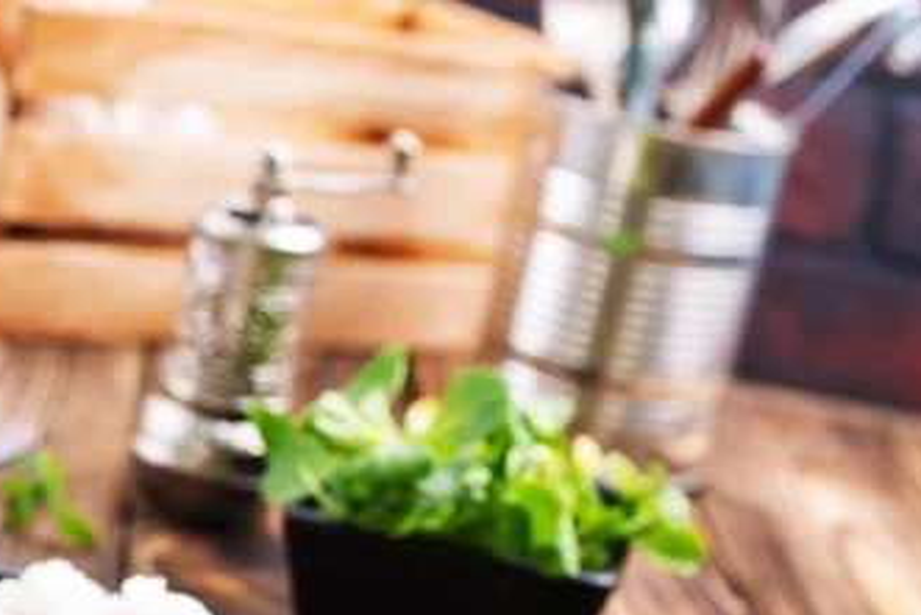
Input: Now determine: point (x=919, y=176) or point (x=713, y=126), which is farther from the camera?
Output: Point (x=919, y=176)
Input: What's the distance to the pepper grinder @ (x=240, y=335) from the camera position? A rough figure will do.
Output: ~97 cm
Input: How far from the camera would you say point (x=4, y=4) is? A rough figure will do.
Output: ~109 cm
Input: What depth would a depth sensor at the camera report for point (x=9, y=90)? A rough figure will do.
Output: ~109 cm
